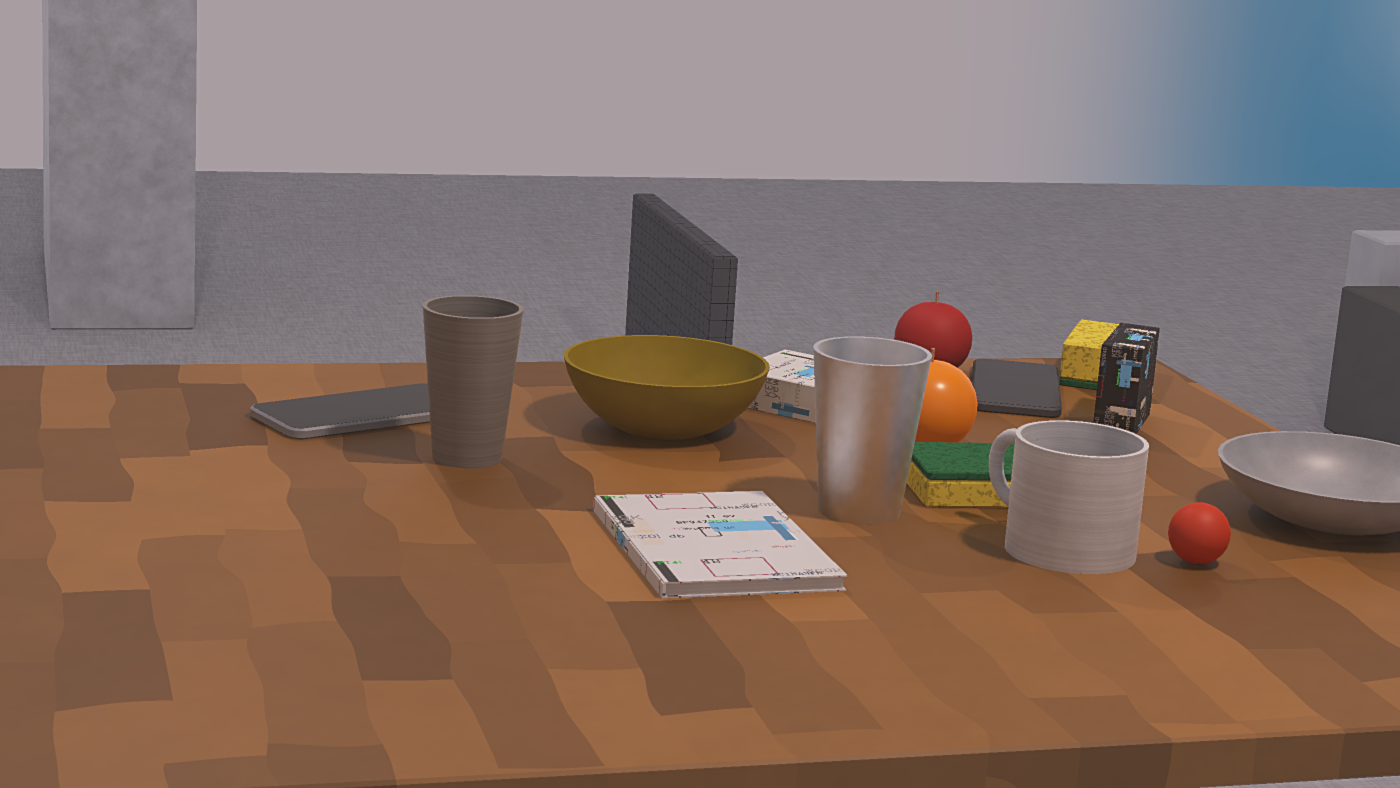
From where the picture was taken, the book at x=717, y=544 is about 1.5 m away.
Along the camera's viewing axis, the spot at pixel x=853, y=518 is 1.6 m out.
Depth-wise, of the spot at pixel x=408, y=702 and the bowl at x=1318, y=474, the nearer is the spot at pixel x=408, y=702.
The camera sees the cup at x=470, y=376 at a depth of 1.7 m.
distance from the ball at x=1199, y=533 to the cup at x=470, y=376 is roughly 0.5 m
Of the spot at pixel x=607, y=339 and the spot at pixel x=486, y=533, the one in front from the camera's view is the spot at pixel x=486, y=533.
